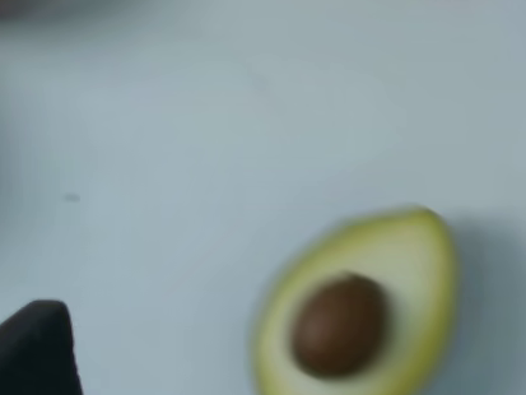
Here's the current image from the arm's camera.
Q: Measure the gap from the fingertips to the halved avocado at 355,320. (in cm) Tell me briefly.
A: Around 14.3 cm, I'd say.
